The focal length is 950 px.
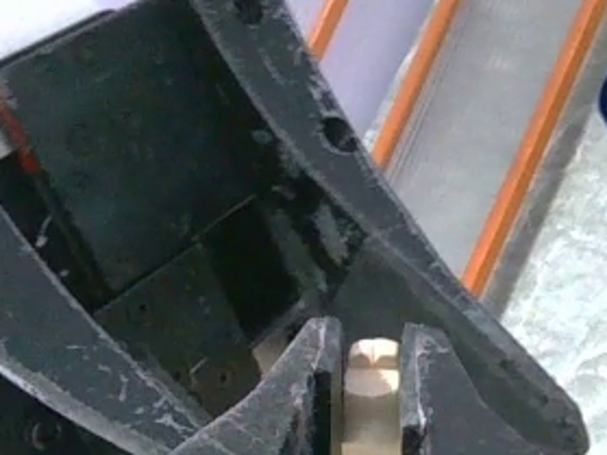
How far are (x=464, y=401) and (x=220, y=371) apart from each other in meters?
0.11

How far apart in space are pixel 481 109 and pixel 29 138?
1.623 ft

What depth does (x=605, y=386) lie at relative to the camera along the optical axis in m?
0.46

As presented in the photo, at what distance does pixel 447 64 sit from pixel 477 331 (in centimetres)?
54.5

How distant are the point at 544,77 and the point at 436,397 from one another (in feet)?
1.71

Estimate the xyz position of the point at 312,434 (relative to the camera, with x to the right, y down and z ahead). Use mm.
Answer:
(1, 22, 101)

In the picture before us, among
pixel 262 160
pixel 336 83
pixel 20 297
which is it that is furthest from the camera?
pixel 336 83

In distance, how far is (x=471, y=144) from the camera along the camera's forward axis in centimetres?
63.7

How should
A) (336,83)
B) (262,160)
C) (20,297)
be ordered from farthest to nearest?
(336,83), (262,160), (20,297)

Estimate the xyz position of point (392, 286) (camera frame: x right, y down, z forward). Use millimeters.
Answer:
(18, 12, 187)

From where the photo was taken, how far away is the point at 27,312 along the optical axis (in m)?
0.17

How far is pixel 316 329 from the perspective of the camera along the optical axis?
140 mm

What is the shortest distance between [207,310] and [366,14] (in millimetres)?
576

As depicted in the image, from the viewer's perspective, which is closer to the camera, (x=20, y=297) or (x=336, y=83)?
(x=20, y=297)

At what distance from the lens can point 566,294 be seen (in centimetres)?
51.2

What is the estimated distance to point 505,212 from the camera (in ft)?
1.80

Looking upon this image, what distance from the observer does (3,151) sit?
0.588 feet

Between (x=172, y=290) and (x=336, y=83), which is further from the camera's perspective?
(x=336, y=83)

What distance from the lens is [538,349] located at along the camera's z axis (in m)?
0.51

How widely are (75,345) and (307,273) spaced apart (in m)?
0.05

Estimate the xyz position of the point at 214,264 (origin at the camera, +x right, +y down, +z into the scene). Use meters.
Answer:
(-0.019, 0.008, 0.209)

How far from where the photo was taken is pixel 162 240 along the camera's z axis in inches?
7.94
